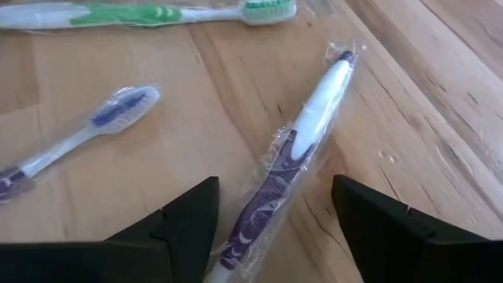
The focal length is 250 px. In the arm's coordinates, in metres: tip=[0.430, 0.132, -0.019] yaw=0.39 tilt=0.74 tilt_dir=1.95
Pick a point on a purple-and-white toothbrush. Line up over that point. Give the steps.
Purple-and-white toothbrush: pixel (308, 130)
Where the gripper would land: (280, 184)
Error right in the picture ≈ 0.009 m
Error up in the picture ≈ 0.017 m
Picture right, in the arm's axes = (cos(yaw), sin(yaw)) = (cos(0.39), sin(0.39)) = (0.925, 0.380)
Picture up, in the arm's axes = (-sin(yaw), cos(yaw)) = (-0.380, 0.925)
Move = error right × picture right + error up × picture up = 0.009 × (0.925, 0.380) + 0.017 × (-0.380, 0.925) = (0.002, 0.019) m
New position = tip + move = (0.430, 0.132) + (0.002, 0.019) = (0.432, 0.151) m
Length of the move = √(0.002² + 0.019²) = 0.019 m
Already lined up (within 0.02 m)? 0.019 < 0.02, so yes
